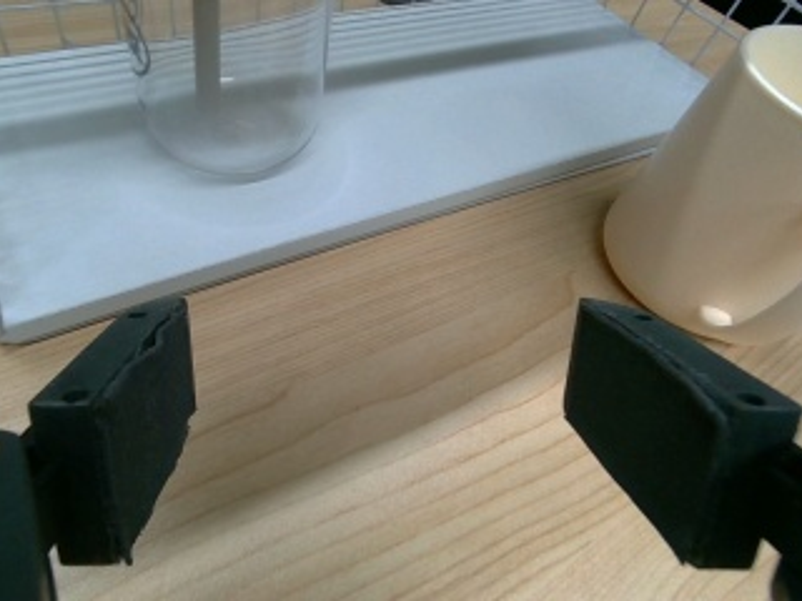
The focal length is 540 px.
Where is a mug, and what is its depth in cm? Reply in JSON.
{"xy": [730, 229], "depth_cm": 18.2}
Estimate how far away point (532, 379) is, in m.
0.199
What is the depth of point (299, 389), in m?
0.184
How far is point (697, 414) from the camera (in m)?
0.065
